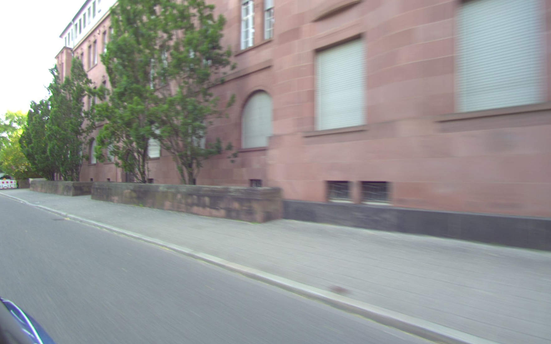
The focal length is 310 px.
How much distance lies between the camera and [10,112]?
2955 inches

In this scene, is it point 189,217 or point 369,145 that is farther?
point 189,217

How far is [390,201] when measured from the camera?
24.0 feet

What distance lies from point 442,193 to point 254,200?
4.68 metres

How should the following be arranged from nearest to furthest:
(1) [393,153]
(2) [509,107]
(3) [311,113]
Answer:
1. (2) [509,107]
2. (1) [393,153]
3. (3) [311,113]

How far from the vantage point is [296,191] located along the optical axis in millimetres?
8856

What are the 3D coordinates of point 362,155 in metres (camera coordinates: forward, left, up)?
(7.47, -2.10, 0.37)

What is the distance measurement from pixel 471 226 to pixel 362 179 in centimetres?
243

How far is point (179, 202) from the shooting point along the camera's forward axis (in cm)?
1168

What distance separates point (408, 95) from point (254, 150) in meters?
7.37

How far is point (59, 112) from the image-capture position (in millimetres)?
25983

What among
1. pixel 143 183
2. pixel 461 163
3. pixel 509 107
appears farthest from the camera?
pixel 143 183

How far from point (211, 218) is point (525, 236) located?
316 inches

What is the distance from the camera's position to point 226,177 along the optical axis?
47.5ft

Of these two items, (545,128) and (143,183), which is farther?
(143,183)

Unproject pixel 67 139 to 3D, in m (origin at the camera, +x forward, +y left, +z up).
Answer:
(25.21, 16.81, 2.59)

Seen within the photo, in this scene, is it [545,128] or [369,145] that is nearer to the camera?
[545,128]

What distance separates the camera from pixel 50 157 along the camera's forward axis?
28837mm

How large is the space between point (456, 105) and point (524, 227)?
252 centimetres

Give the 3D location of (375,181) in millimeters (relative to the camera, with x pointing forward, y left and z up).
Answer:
(7221, -2325, -208)

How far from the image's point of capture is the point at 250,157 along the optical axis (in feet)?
43.8

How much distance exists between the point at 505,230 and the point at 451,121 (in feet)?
7.09

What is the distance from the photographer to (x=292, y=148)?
904 centimetres
